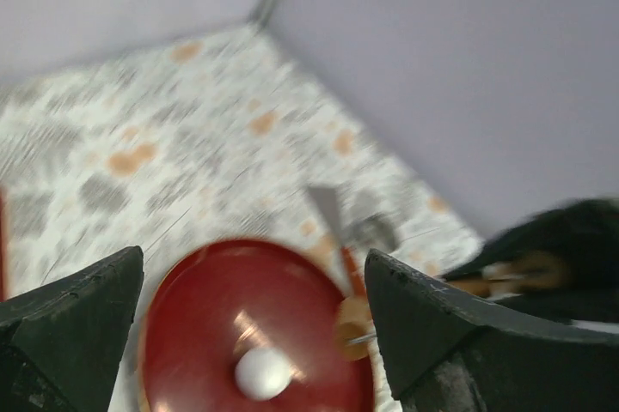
Operator: How much farther forward along the approach axis is the round red plate at <245, 296> than the fingertips?
a: 137 mm
b: 228 mm
c: 379 mm
d: 82 mm
Robot: a: 137 mm
Operator: Relative to the hand, does the round red plate at <245, 296> fall on the left or right?
a: left
b: right
Robot: a: left
